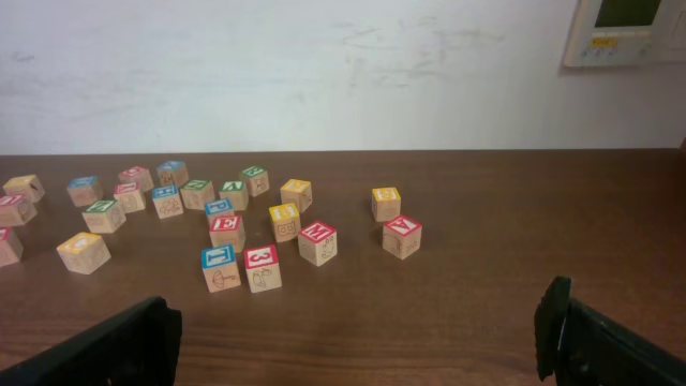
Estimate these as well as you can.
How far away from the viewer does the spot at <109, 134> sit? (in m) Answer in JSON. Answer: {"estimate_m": 0.629}
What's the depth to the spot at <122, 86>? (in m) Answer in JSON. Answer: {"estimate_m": 0.583}
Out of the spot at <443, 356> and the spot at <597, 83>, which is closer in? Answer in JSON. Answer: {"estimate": "spot at <443, 356>"}
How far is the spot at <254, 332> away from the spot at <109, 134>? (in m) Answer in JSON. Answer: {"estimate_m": 0.532}
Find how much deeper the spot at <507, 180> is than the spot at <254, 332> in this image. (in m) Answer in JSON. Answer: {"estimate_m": 0.223}
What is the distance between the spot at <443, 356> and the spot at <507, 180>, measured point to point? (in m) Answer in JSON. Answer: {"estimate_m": 0.333}
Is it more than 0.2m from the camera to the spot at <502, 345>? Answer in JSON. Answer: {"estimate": true}
